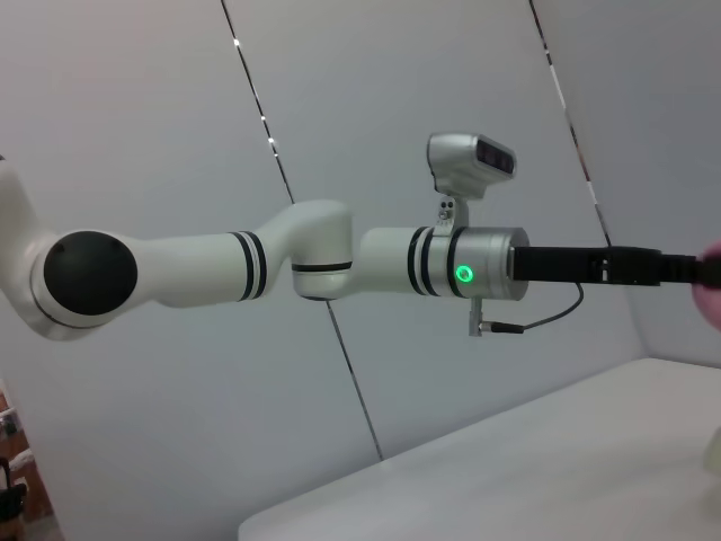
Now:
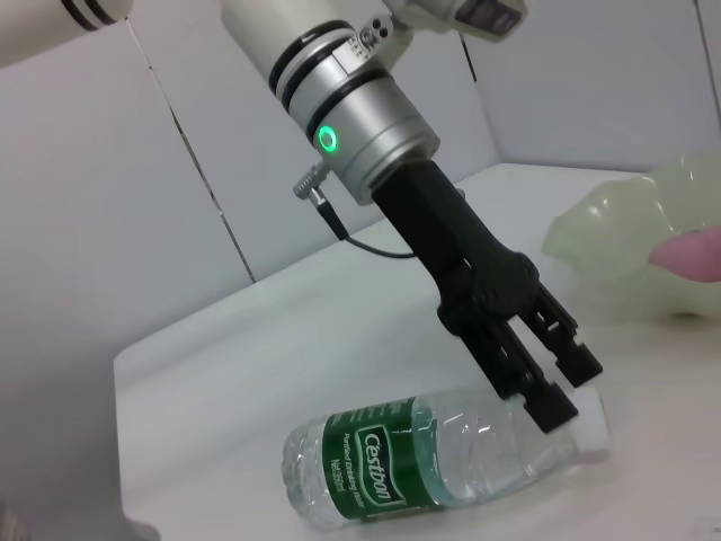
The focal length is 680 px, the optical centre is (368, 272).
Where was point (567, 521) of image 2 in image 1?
out of view
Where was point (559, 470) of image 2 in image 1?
out of view
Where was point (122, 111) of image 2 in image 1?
[278, 286]
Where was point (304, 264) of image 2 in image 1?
[434, 447]
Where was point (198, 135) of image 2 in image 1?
[343, 312]
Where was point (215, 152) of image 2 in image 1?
[357, 328]
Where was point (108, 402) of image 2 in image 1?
out of view
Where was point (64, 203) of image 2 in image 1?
[216, 367]
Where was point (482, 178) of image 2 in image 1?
[626, 373]
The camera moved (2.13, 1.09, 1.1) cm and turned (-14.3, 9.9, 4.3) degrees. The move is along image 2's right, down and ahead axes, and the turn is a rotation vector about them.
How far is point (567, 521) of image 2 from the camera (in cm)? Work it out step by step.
In image 1: out of view, so can't triangulate
Depth by eye: about 34.2 cm
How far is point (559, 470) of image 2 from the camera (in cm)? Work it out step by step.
In image 1: out of view, so can't triangulate
Depth by eye: about 37.7 cm
